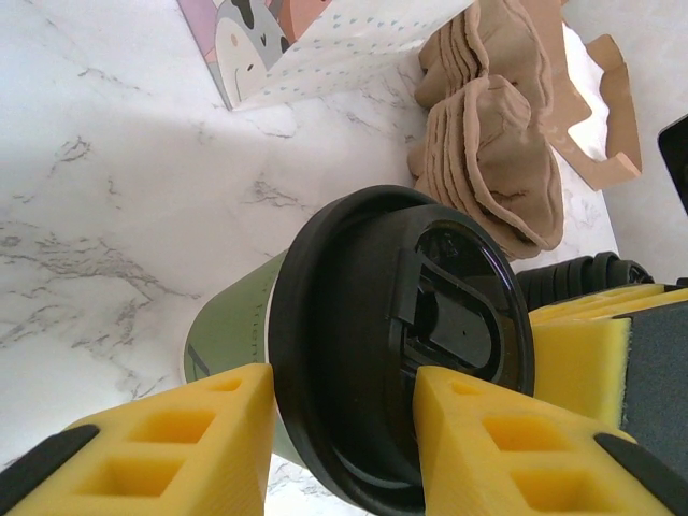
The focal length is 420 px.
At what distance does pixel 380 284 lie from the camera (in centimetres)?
9.4

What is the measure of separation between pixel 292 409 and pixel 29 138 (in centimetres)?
15.4

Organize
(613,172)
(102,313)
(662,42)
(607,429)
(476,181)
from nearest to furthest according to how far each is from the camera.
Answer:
(607,429) < (102,313) < (476,181) < (613,172) < (662,42)

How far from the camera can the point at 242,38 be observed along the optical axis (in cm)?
19.6

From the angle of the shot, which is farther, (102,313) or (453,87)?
(453,87)

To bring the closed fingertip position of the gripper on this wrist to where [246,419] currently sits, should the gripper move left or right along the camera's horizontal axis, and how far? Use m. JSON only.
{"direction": "left", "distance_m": 0.017}

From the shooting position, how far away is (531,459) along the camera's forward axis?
0.058 m

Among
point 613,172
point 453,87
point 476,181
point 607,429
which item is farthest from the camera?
point 613,172

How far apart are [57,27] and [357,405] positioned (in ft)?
0.654

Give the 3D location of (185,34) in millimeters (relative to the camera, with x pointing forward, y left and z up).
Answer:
(216, 81, 115)

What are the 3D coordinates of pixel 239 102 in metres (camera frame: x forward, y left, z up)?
(0.217, 0.053, 0.079)

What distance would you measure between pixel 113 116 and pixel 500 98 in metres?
0.229

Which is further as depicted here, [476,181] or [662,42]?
[662,42]

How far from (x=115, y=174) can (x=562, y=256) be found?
0.438 metres

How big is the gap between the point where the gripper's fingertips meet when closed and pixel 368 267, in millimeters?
28

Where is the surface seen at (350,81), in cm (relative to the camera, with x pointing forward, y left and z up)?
(26.4, -0.5, 11.0)

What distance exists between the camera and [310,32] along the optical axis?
17.4 centimetres

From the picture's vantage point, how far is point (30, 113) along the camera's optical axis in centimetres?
16.4

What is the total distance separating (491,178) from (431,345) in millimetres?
240

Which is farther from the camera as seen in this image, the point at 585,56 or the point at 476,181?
the point at 585,56

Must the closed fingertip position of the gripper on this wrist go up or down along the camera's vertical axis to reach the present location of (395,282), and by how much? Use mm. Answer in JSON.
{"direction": "up", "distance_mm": 24}

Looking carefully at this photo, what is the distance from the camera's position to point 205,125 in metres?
0.212

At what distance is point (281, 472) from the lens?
19.8 centimetres

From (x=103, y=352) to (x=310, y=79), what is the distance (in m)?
0.165

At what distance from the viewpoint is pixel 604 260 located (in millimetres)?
324

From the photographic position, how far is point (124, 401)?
16.3cm

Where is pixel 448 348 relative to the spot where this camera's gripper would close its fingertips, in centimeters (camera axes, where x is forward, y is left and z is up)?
(1.1, -2.6, 0.6)
